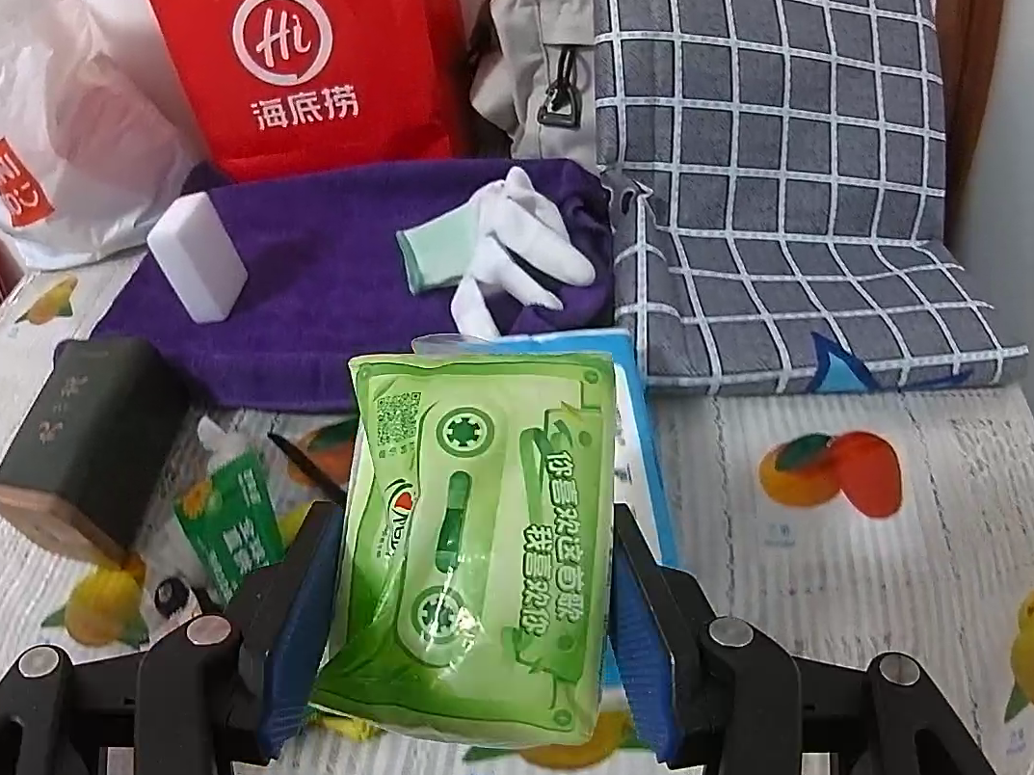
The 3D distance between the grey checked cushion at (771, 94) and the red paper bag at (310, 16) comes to 33 centimetres.
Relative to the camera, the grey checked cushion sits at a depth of 32 centimetres.
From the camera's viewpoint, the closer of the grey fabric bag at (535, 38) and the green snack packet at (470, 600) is the green snack packet.
